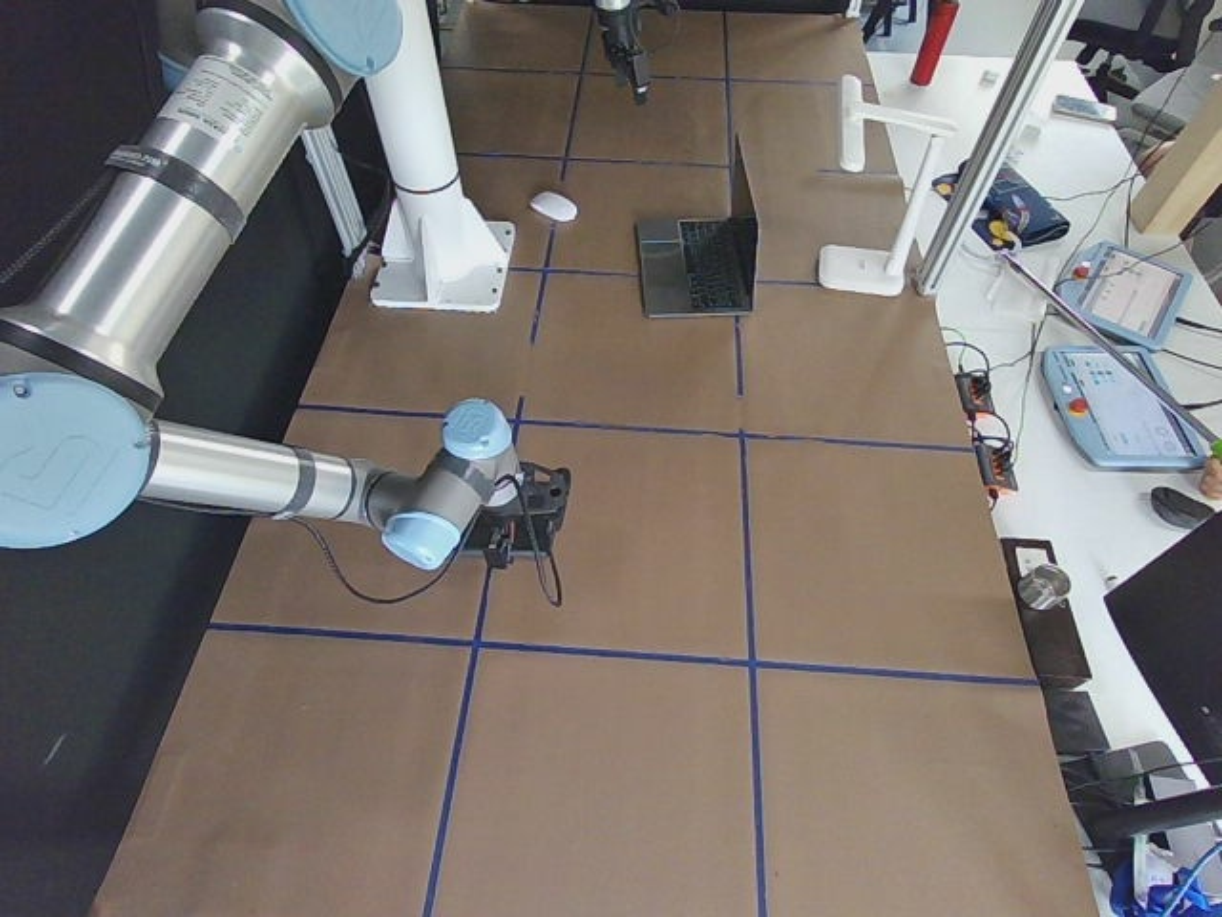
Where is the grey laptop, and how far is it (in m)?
(709, 264), 1.493 m
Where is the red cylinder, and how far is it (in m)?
(938, 29), 2.004 m
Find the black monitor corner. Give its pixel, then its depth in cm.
(1169, 612), 90.0 cm
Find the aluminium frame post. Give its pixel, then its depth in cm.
(1047, 31), 102.0 cm
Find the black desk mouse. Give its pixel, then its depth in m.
(1173, 507), 1.249 m
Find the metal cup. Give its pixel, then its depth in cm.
(1047, 585), 109.2 cm
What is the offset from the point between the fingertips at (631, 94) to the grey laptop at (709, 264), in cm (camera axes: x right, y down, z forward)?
16.9, 30.9, 10.2
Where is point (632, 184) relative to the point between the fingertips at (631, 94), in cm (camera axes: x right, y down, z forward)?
1.2, 7.9, 26.2
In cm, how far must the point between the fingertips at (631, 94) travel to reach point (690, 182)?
31.6
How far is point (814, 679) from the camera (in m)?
1.00
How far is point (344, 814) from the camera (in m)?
0.90
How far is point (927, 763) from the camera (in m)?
0.93
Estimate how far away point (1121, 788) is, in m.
0.99
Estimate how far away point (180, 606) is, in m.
1.13
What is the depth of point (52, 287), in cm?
47.8
